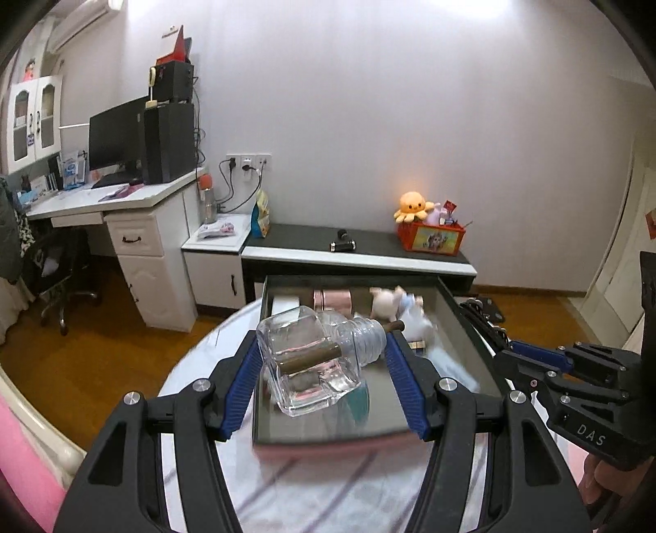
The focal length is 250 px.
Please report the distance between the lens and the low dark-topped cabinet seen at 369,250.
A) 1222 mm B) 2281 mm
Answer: A
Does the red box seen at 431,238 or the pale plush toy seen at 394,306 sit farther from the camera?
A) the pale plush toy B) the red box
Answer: B
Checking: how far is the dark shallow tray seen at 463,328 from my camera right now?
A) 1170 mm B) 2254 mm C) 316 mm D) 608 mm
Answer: C
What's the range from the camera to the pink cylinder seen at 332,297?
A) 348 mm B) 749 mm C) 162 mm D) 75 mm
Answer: A
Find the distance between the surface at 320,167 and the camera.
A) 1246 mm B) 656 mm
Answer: A
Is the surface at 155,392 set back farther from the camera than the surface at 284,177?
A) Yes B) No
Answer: B
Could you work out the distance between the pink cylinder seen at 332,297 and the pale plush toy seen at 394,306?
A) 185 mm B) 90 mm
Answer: B
